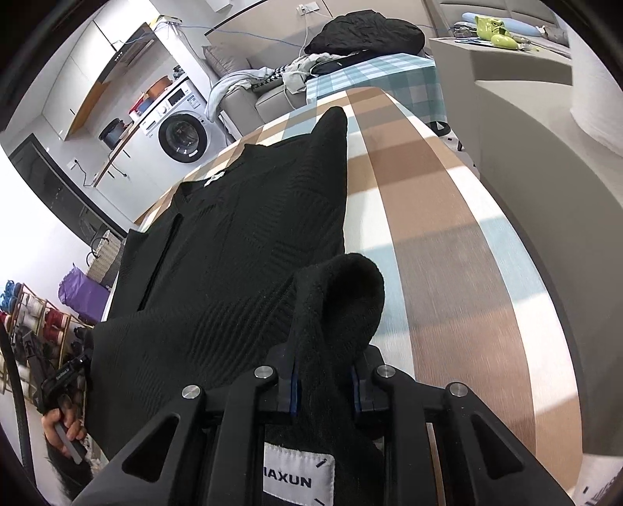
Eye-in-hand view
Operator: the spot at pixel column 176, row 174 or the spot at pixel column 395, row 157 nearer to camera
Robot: the spot at pixel column 395, row 157
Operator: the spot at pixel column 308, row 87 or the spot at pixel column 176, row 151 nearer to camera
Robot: the spot at pixel column 308, row 87
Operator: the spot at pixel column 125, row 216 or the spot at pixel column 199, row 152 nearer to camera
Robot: the spot at pixel column 199, row 152
